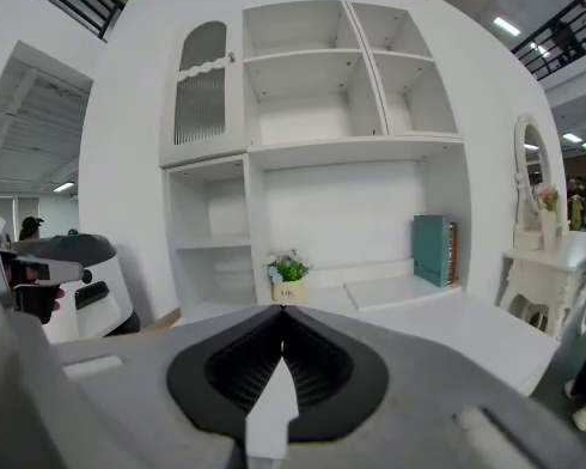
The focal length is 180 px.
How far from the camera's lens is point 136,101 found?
66.3 centimetres

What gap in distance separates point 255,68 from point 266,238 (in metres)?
0.58

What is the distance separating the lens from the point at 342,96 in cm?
61.6

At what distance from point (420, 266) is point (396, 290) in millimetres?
172

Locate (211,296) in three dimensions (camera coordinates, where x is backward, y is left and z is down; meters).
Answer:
(-0.678, 0.327, 0.252)

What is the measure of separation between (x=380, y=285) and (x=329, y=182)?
447 mm

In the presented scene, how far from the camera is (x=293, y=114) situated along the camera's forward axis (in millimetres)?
643

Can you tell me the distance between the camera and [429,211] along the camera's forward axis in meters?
0.65

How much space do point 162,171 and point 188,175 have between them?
0.290 feet

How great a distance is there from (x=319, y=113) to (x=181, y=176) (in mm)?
583

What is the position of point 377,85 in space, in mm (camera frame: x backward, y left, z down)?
(-407, -255, -435)

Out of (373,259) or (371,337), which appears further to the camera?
(373,259)

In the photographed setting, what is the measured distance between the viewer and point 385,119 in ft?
1.38

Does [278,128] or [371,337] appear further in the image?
[278,128]

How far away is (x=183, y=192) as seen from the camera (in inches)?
21.77

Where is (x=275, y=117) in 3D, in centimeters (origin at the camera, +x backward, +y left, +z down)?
(-64.8, 6.9, -47.5)

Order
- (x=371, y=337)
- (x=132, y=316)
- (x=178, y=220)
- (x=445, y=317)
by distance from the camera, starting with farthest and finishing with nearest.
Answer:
(x=132, y=316)
(x=178, y=220)
(x=445, y=317)
(x=371, y=337)

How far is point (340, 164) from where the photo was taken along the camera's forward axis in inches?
26.58

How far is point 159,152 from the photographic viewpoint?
0.45 metres

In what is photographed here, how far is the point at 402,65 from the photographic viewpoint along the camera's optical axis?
421mm

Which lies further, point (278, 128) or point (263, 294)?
point (278, 128)

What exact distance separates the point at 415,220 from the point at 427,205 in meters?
0.10

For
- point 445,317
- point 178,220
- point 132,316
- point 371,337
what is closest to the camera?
point 371,337
